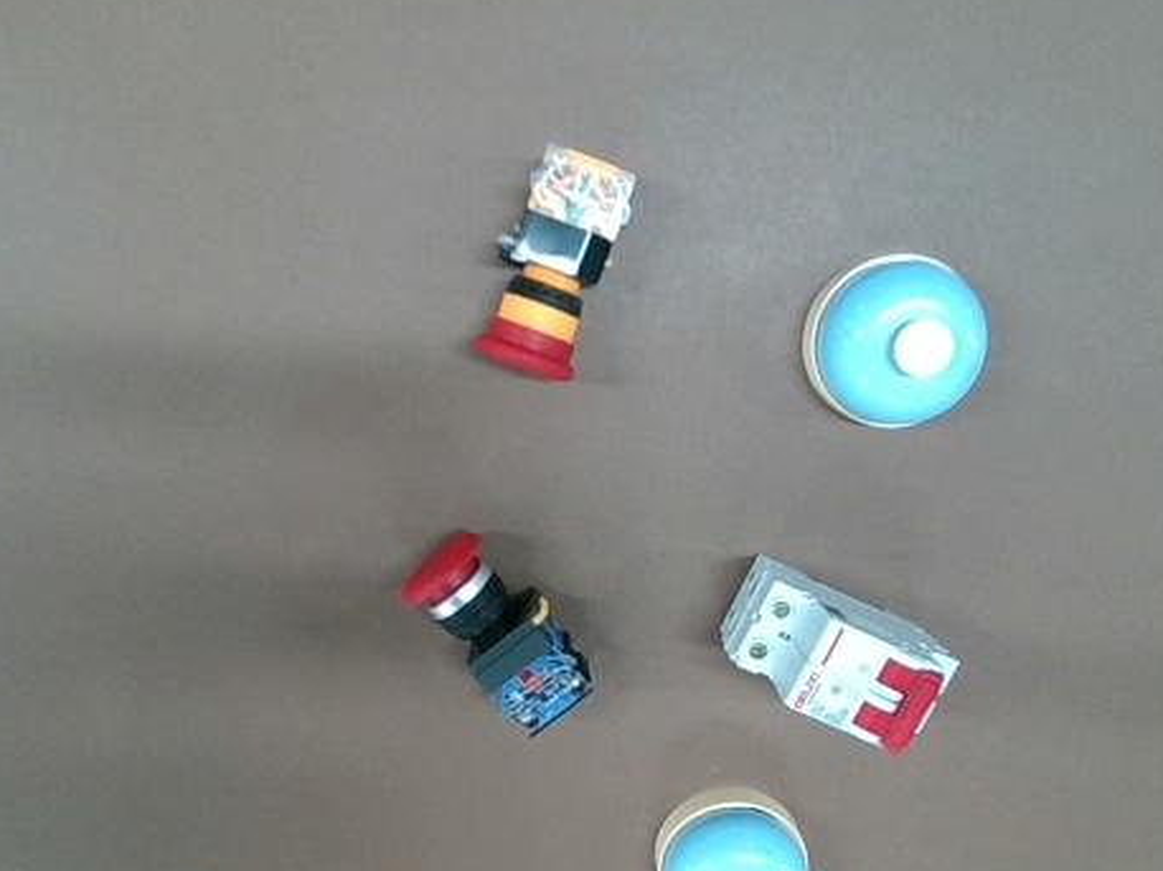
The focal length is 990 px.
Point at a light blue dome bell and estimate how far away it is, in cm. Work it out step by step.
Pixel: (895, 336)
Opposite edges: (813, 383), (978, 300)
Size in pixels = sqrt((978 - 813)^2 + (383 - 300)^2) = 185 px
True size: about 6.2 cm
Depth = focal length * true size / size in pixels = 990 * 6.2 / 185 = 33.2 cm
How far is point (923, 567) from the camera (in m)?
0.40
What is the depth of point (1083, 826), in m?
0.42
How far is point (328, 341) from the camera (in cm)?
37.8
